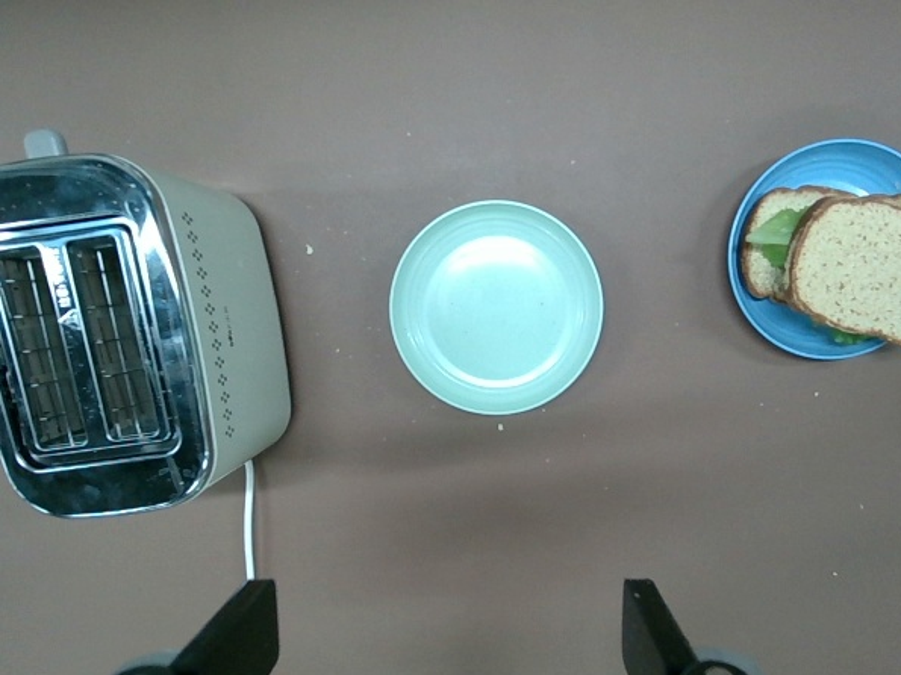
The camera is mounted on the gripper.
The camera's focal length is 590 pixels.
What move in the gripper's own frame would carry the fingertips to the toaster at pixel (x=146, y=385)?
left by 232mm, up by 30mm and forward by 249mm
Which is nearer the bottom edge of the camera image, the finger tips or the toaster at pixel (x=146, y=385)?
the finger tips
